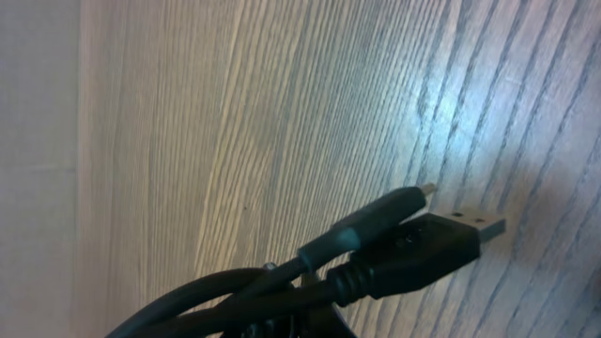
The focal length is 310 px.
Q1. Say the depth of the spot at pixel 284,272.
(A) 3.8 cm (B) 5.8 cm (C) 9.1 cm (D) 14.1 cm
A1. (C) 9.1 cm

Q2. depth of the spot at pixel 536,134
(A) 25.6 cm (B) 14.0 cm
A2. (B) 14.0 cm

Q3. What's the as-the-crow-flies distance from the spot at pixel 74,124 to the spot at pixel 98,283?
(A) 28.0 cm (B) 7.6 cm (C) 18.1 cm (D) 11.7 cm
A3. (A) 28.0 cm

Q4. How much larger is the depth of the spot at pixel 98,283 than that of the spot at pixel 441,101?
(A) 100.2 cm (B) 36.2 cm (C) 60.2 cm
A4. (B) 36.2 cm

Q5. Depth to the spot at pixel 67,169, please.
(A) 93.2 cm (B) 54.3 cm (C) 274.2 cm (D) 159.8 cm
A5. (B) 54.3 cm

Q6. which is deeper the spot at pixel 475,276 or the spot at pixel 74,124
(A) the spot at pixel 74,124 (B) the spot at pixel 475,276
A6. (A) the spot at pixel 74,124

